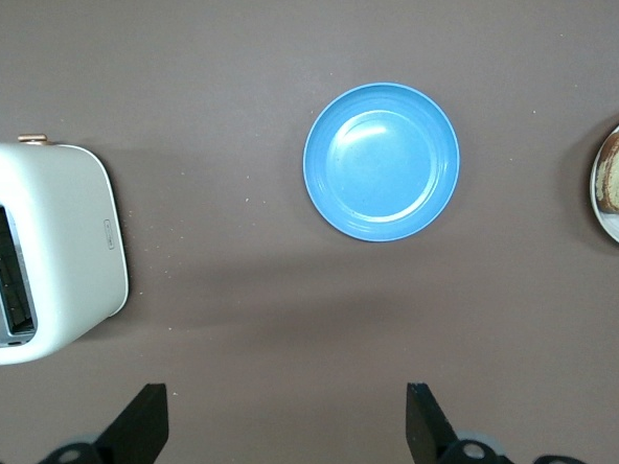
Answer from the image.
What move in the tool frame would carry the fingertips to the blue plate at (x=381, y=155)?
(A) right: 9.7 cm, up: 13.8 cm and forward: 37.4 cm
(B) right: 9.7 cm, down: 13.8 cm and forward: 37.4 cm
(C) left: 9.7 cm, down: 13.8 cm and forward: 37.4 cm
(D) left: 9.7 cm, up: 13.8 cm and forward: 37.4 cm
A
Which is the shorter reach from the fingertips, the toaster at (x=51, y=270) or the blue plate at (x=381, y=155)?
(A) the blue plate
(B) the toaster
B
